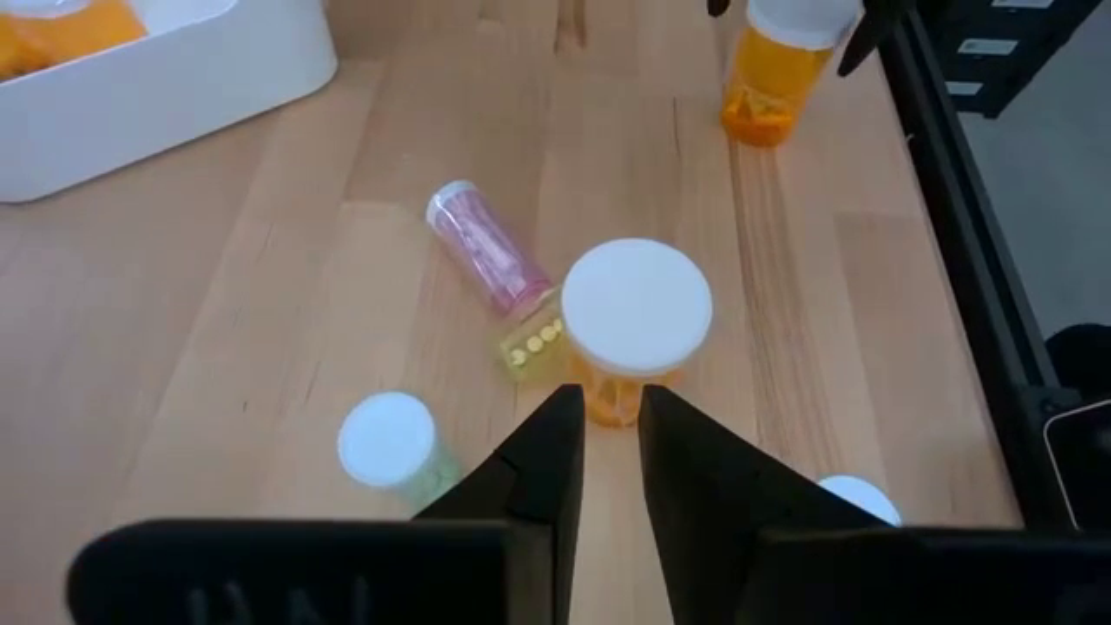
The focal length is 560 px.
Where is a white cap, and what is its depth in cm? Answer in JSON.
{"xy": [637, 302], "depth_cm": 16.8}
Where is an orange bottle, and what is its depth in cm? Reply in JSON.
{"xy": [795, 28], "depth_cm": 23.2}
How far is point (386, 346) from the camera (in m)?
0.234
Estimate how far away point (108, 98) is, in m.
0.248
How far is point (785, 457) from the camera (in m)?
0.212
